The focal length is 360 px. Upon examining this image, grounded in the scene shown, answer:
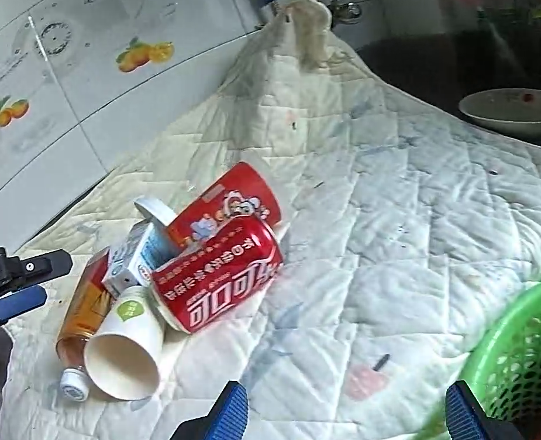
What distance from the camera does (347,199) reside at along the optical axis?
1.286 ft

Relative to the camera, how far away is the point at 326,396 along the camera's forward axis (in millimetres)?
203

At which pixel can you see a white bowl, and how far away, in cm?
(520, 111), 44.7 cm

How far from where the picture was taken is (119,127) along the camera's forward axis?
0.570m

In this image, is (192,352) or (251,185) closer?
(192,352)

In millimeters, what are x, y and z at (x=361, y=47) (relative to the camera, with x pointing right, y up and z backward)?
(173, 380, -699)

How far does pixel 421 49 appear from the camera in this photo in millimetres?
647

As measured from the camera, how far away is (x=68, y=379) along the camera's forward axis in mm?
267

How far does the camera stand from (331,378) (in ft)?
0.695

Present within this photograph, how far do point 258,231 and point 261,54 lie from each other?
35.5cm

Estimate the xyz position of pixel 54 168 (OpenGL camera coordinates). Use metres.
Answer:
(-0.372, 0.106, -0.535)

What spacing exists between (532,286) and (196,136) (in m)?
0.533

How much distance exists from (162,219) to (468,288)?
314 millimetres

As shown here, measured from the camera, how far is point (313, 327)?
0.834 ft

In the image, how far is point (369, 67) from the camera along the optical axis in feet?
2.358

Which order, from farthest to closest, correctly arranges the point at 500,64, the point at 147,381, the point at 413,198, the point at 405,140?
the point at 500,64
the point at 405,140
the point at 413,198
the point at 147,381

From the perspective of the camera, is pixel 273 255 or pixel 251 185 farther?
pixel 251 185

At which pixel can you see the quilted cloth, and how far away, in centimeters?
(403,248), 28.4 centimeters

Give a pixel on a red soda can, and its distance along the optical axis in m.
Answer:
[219,281], 0.290 m

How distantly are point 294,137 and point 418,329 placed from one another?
0.400m
